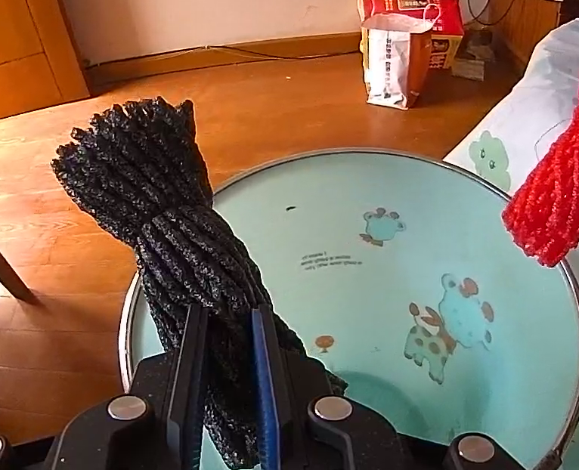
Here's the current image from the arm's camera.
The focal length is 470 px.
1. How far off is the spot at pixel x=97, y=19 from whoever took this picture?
About 148.0 centimetres from the camera.
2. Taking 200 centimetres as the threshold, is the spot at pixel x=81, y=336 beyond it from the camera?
No
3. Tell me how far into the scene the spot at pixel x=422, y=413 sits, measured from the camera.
Somewhere near 34.3 centimetres.
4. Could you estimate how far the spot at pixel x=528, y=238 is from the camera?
The camera is 16.7 centimetres from the spot at pixel x=528, y=238.
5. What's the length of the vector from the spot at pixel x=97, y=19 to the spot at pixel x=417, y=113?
About 117.8 centimetres, straight-line.
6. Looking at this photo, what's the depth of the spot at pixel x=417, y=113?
Roughly 136.9 centimetres.
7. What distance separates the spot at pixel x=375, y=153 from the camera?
27.6 centimetres or so.
